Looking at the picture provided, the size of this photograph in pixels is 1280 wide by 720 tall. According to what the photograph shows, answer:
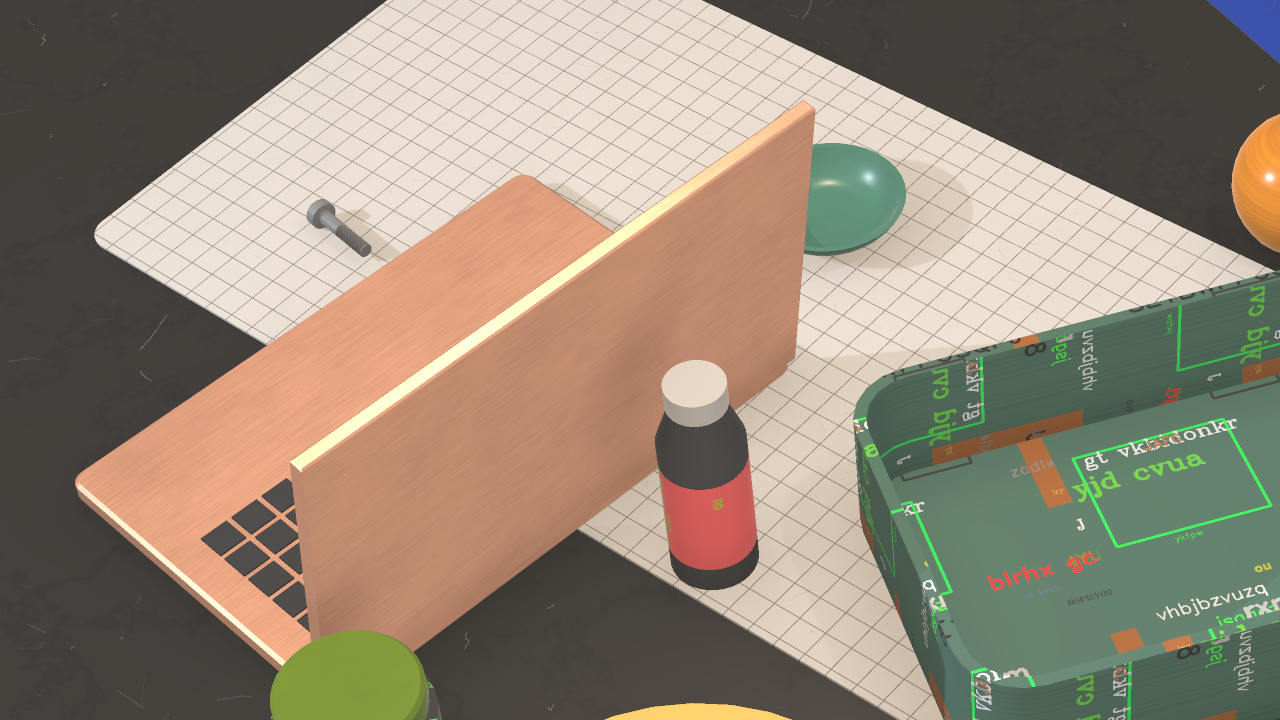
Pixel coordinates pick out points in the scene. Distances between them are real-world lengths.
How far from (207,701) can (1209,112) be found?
630 millimetres

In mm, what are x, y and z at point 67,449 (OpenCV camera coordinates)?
(-292, 46, 1687)

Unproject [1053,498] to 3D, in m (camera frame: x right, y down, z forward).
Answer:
(0.199, 0.067, 1.595)

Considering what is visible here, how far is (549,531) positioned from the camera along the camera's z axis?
5.221 ft

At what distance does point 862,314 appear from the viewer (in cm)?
169.9

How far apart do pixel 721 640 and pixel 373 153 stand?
40.5 centimetres

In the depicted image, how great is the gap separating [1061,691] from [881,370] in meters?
0.28

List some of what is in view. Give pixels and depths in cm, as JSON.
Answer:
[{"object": "laptop", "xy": [470, 417], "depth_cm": 146.7}, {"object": "bowl", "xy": [850, 199], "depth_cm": 175.4}]

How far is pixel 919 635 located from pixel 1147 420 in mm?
188

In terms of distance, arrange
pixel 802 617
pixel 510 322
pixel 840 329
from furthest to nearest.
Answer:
pixel 840 329
pixel 802 617
pixel 510 322

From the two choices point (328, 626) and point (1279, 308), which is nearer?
point (328, 626)

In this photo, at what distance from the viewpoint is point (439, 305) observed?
1715 millimetres

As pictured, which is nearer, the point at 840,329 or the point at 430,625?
the point at 430,625

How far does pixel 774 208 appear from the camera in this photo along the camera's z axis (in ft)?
5.09

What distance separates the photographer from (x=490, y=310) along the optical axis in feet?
5.61

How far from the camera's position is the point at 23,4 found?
6.381 ft

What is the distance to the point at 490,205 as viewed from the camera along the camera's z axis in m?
1.76

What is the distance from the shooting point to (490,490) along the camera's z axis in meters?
1.52
